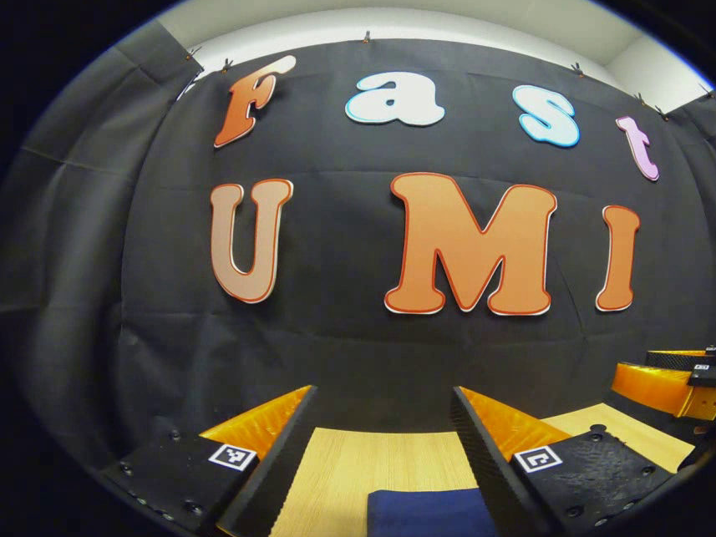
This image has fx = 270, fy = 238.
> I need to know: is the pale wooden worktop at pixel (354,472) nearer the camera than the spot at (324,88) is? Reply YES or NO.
YES
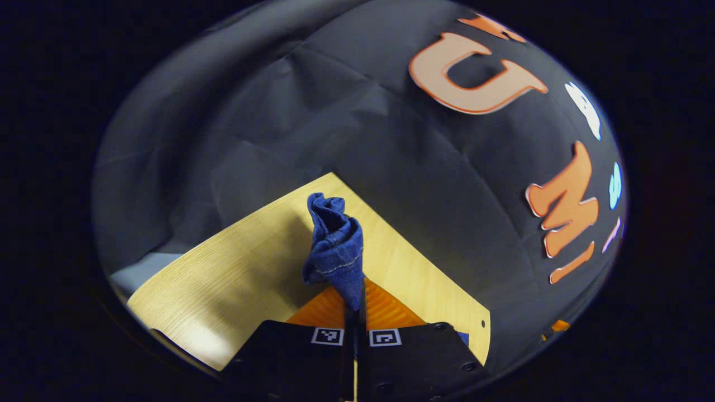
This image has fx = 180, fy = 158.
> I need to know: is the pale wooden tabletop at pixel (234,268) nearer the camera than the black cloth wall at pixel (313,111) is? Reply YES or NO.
YES
